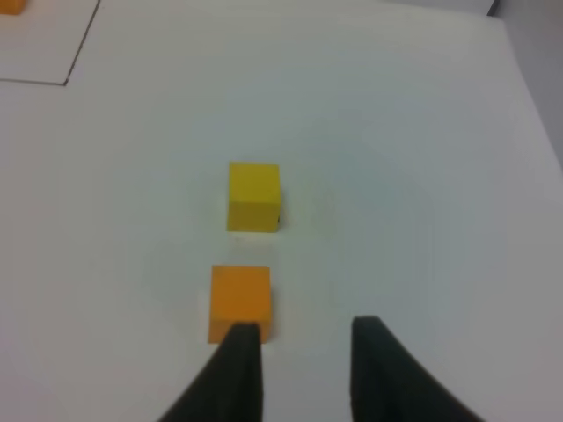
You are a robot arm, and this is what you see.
Compared with the jaws, the yellow cube seen at (254, 196) is off to the left.
The lateral correction needed for the orange cube seen at (240, 301) is to the left.
The forward offset of the orange cube seen at (240, 301) from the gripper's fingertips along the gripper's axis is 204 mm.
